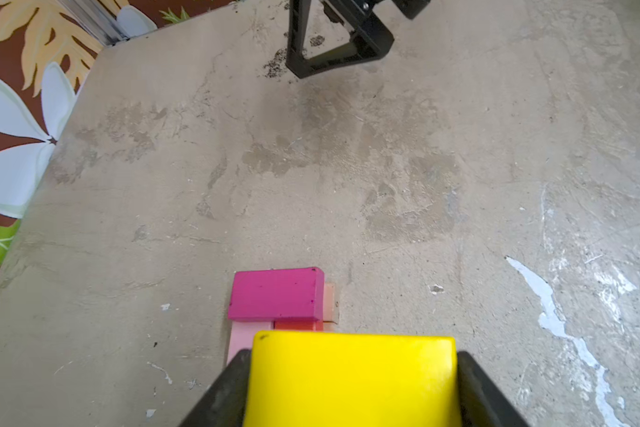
Query: How long is the pink brick near x=269, y=294, measured along its longest visible side?
Result: 6.3 cm
Query: Identify the one closer to the camera: the yellow block or the pink brick near x=269, y=294.
Result: The yellow block
